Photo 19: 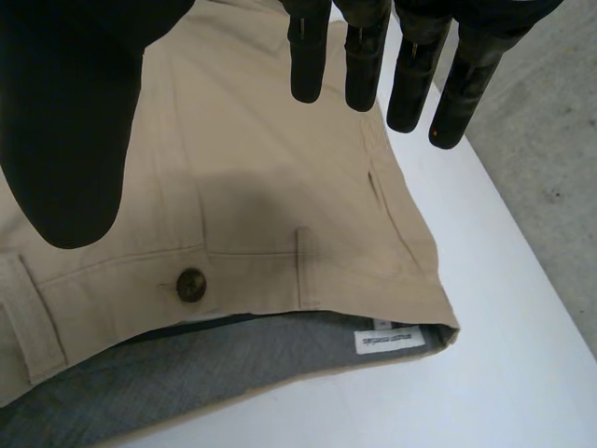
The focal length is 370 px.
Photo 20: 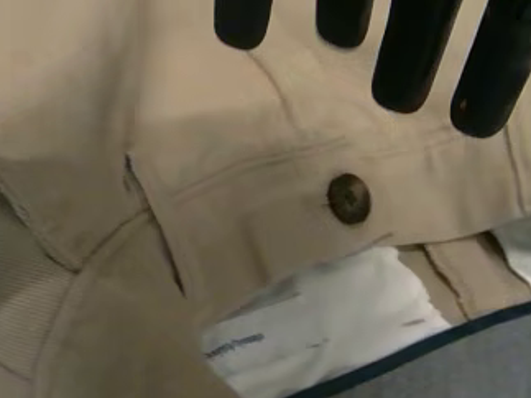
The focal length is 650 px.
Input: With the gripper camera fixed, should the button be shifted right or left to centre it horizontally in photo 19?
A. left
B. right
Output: B. right
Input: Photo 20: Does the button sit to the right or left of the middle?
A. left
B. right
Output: B. right
